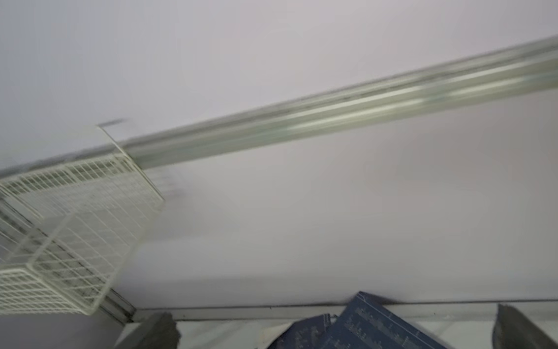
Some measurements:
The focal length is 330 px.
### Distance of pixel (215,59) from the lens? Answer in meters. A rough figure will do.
Approximately 0.34 m.

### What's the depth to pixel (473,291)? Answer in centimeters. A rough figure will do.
Maybe 51 cm.

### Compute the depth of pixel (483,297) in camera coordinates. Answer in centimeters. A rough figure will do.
That's 51 cm.

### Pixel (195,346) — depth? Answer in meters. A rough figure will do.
Looks like 0.71 m.

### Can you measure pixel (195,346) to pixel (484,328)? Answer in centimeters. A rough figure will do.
approx 52 cm

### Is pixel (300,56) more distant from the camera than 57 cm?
no

